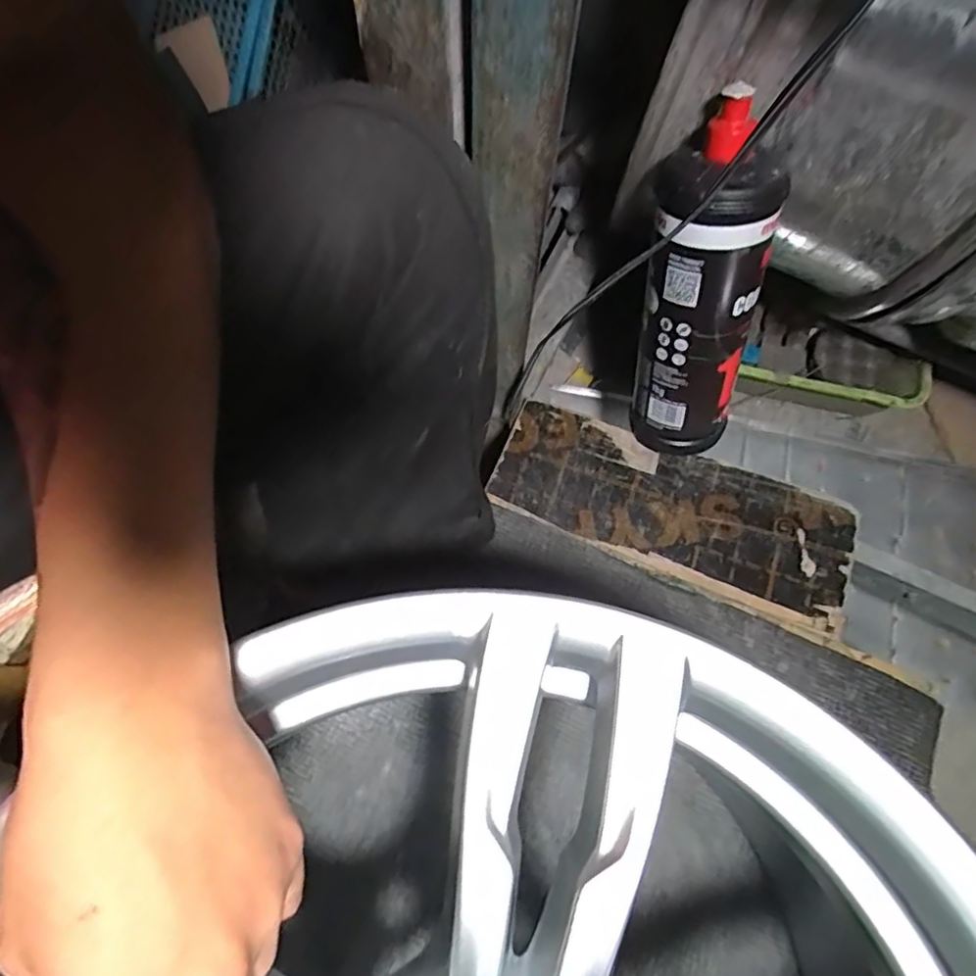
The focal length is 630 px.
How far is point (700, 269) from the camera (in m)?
0.425
